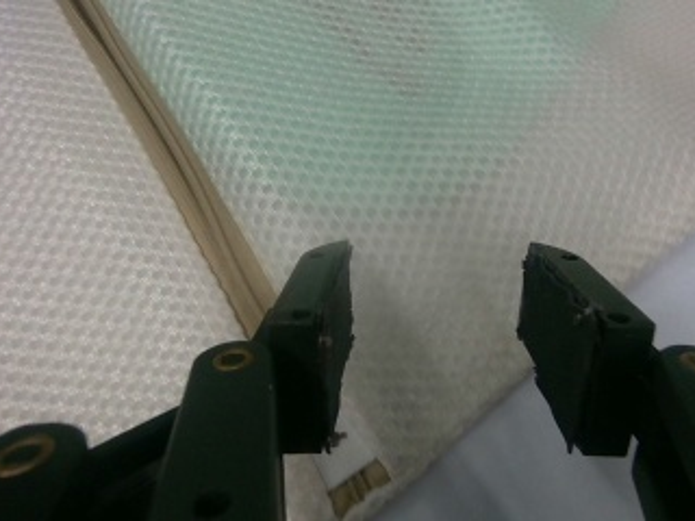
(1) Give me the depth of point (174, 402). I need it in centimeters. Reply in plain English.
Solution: Its depth is about 10.8 centimeters.
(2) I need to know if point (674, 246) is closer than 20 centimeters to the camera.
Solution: yep
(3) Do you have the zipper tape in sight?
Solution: yep
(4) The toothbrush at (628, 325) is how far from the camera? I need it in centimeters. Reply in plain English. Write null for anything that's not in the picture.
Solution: null
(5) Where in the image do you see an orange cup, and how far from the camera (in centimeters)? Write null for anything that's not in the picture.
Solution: null
